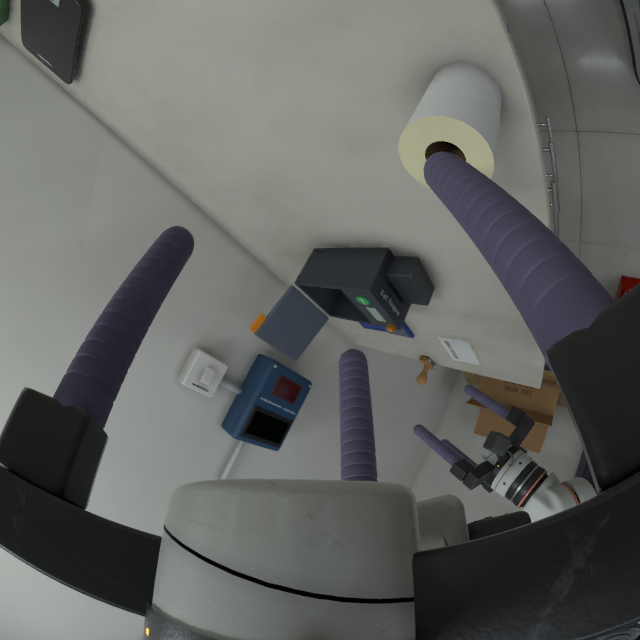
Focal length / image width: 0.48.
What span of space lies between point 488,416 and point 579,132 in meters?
1.53

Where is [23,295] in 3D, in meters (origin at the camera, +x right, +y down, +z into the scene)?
(-0.540, -0.045, 0.367)

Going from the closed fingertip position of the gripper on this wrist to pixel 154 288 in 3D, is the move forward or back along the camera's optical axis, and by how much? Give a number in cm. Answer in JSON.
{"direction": "back", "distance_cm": 4.5}

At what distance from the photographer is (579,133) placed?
0.66 metres

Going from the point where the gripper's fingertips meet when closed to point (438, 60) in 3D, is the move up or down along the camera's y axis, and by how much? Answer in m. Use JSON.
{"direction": "up", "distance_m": 0.170}

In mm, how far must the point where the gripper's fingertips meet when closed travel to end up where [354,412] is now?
74

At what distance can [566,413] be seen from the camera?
136.3cm

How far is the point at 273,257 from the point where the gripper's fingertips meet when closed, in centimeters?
55.8

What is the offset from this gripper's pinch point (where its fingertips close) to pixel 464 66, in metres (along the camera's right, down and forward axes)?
(0.103, -0.156, 0.010)

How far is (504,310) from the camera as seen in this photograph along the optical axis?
42.1 centimetres

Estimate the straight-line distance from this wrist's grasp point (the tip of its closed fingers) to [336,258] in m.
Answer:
0.36

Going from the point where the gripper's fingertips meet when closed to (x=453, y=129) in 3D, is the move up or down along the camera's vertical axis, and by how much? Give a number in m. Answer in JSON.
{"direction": "up", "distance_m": 0.073}

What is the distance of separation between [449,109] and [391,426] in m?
1.40

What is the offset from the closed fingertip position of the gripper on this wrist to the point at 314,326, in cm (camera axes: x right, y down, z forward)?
(-1.1, 3.9, 44.2)

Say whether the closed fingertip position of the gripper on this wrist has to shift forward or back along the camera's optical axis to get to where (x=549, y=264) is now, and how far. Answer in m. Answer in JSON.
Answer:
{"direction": "back", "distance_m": 0.096}

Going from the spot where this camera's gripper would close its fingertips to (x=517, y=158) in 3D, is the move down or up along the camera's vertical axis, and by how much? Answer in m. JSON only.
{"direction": "up", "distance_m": 0.114}

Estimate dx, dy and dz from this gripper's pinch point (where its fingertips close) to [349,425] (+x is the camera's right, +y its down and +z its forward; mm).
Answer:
(13, 77, 1)

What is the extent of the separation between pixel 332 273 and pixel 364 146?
0.22m

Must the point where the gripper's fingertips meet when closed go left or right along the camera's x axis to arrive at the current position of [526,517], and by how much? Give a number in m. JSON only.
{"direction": "right", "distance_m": 0.052}

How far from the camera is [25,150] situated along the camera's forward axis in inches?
12.14
